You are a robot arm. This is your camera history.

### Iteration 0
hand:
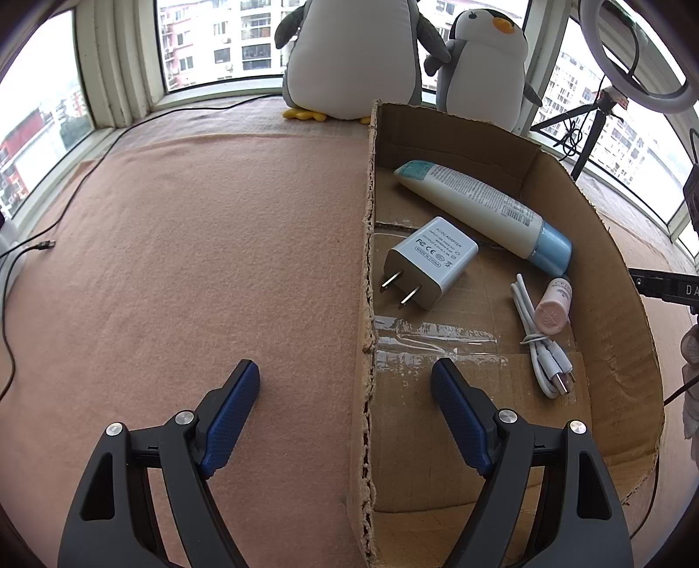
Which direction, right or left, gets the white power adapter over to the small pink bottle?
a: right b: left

a: right

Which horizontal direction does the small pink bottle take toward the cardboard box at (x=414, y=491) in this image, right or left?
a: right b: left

b: left

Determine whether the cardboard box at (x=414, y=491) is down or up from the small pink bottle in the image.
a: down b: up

a: down

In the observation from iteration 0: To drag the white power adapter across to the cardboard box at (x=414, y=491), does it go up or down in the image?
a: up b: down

b: down


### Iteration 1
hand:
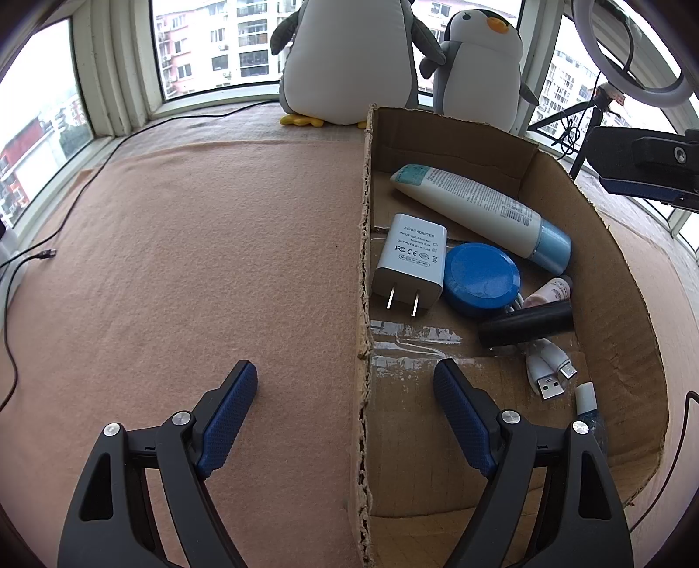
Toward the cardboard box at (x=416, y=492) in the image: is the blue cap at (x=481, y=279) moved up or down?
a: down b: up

a: down

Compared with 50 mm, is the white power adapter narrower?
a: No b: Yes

b: Yes

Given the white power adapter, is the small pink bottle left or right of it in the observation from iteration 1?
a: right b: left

a: right

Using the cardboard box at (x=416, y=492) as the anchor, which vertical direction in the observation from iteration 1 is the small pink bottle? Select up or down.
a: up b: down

a: up

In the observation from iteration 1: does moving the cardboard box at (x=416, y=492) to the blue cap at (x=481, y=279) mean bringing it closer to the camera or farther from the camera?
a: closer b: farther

b: farther

